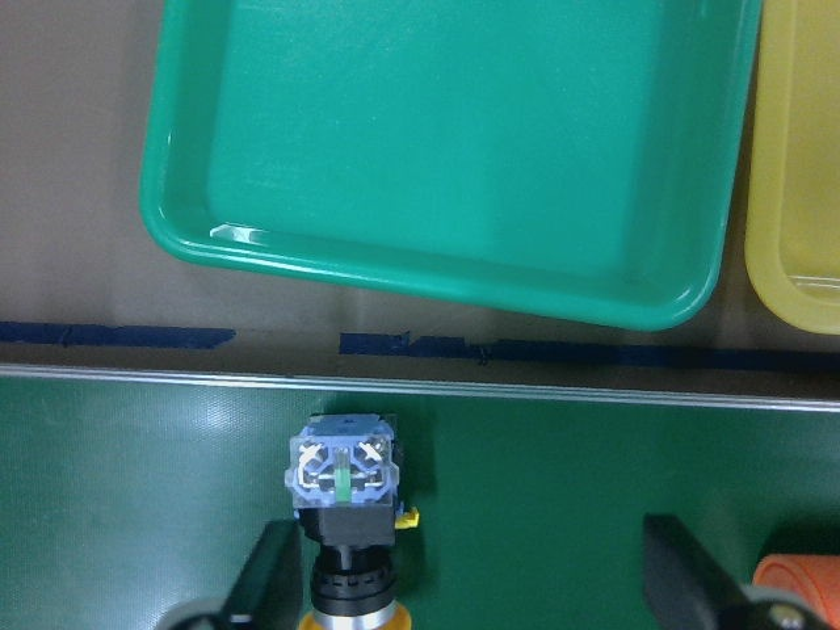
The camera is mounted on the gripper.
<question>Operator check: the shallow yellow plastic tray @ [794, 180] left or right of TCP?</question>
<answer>Right.</answer>
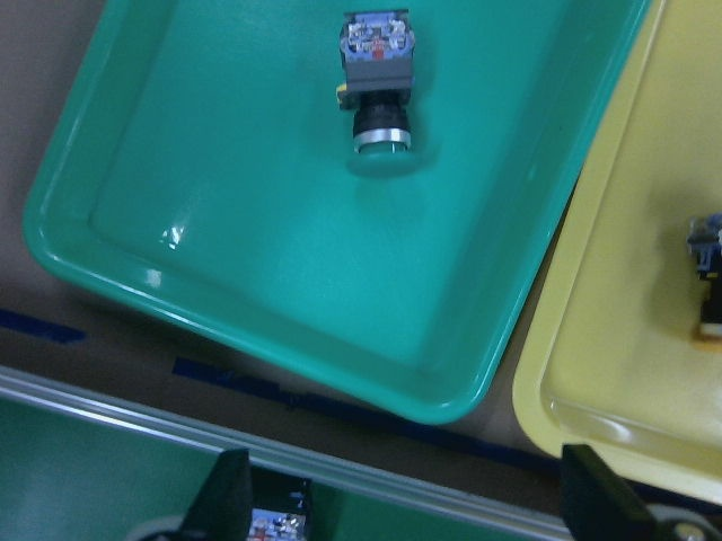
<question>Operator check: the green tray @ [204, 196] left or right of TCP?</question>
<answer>Left.</answer>
